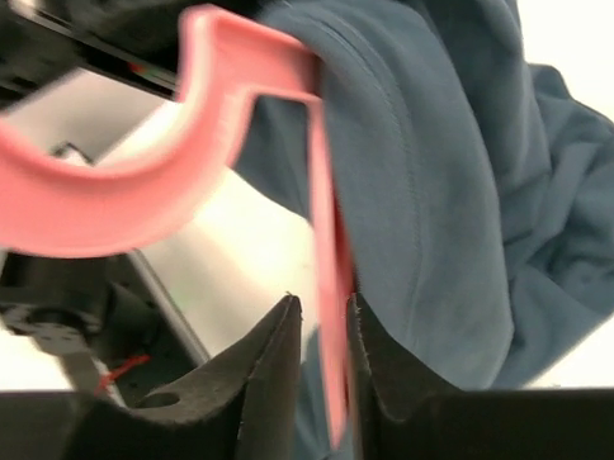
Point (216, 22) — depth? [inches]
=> 4.4in.
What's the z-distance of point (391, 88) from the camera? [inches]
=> 5.6in.
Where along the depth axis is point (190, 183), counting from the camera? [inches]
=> 4.3in.
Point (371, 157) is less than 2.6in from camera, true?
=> No.
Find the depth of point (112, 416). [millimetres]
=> 40mm.
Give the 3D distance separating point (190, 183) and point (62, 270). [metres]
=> 0.304m.
